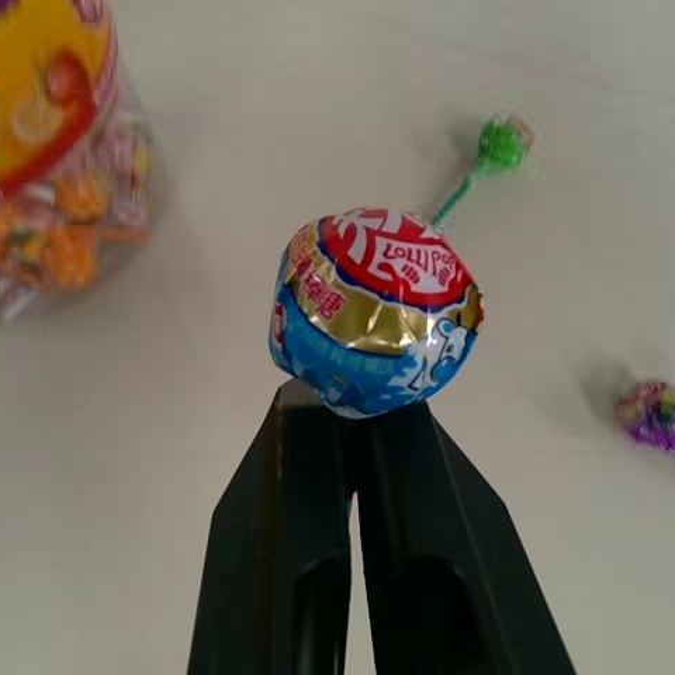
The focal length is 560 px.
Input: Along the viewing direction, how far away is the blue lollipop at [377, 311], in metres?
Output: About 0.067 m.
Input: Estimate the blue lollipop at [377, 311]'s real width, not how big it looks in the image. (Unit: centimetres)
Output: About 2.9 cm.
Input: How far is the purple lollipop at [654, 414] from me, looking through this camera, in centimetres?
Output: About 20.0 cm.
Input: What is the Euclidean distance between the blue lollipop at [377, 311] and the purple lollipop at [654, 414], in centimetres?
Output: About 17.9 cm.
